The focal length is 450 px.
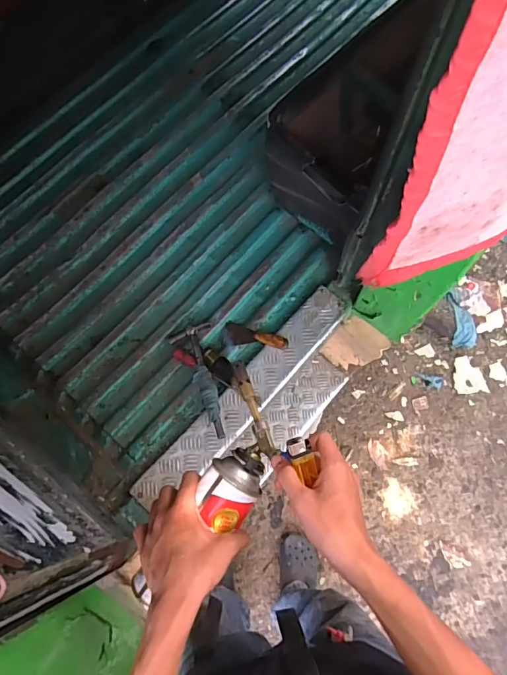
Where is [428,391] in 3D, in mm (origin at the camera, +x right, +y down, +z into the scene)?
(538, 165, 1383)

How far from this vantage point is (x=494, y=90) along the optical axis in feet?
1.040

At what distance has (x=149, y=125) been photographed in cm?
111.1

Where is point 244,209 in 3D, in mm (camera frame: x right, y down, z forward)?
(-21, -300, 1059)

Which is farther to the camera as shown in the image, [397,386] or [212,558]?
[397,386]

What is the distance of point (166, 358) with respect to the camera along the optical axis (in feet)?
3.131

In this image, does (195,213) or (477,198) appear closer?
(477,198)

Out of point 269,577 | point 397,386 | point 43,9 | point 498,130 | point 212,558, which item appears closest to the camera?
point 498,130

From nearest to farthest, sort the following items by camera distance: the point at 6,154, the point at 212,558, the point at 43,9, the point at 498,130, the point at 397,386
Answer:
the point at 498,130 < the point at 212,558 < the point at 43,9 < the point at 6,154 < the point at 397,386

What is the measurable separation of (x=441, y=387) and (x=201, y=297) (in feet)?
2.727

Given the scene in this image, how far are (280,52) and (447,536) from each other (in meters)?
1.400

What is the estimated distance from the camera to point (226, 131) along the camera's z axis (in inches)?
43.91

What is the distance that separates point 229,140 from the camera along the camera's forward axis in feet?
3.645

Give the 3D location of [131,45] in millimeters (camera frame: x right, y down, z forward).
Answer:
(-311, -747, 1151)

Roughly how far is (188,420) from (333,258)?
1.546 feet

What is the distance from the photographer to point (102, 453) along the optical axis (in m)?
0.895

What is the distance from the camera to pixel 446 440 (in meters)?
1.338

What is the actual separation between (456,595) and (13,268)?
1384 mm

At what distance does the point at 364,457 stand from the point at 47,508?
931mm

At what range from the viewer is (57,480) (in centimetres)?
78.7

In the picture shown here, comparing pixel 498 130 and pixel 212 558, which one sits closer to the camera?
pixel 498 130

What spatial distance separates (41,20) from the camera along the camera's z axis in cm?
96.6

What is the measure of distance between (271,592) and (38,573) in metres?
0.883
